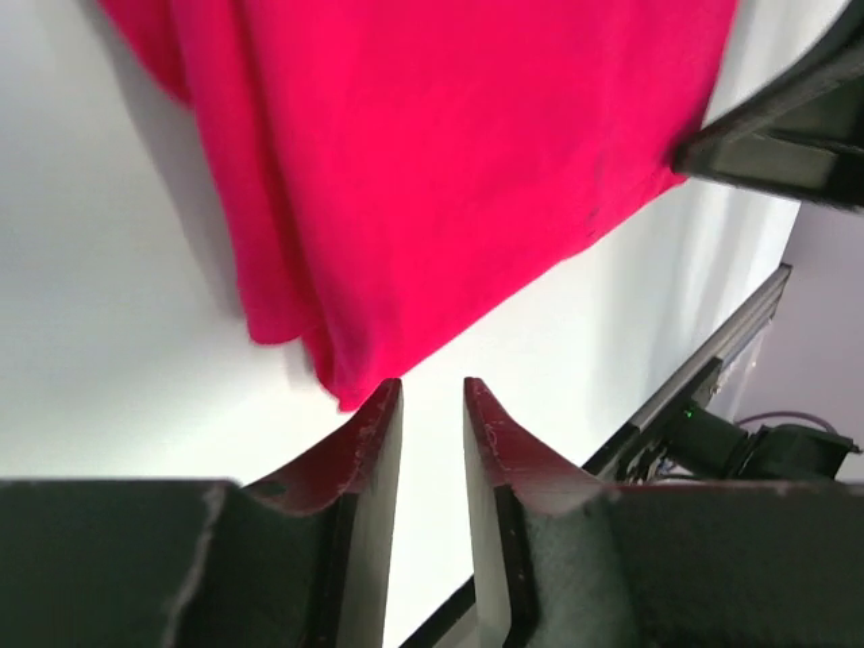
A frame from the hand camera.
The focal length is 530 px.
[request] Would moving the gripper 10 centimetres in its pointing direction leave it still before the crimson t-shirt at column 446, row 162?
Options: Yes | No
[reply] No
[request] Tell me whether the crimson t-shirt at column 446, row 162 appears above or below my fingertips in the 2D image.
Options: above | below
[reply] above
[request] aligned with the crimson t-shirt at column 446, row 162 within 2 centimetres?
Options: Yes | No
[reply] No
